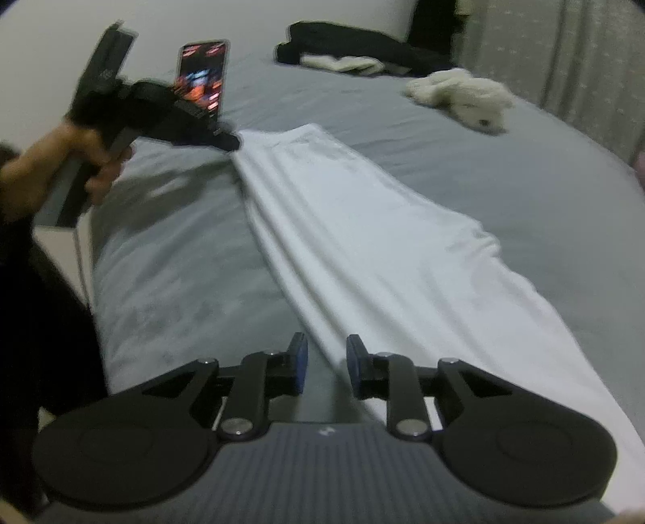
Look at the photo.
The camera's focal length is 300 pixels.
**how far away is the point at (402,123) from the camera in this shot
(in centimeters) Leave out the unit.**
47.2

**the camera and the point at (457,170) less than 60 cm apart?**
Yes.

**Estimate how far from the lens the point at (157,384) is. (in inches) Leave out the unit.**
2.7

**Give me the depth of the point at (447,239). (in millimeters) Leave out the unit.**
249

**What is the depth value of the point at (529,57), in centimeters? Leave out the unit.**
143.4

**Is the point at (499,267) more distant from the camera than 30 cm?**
No.

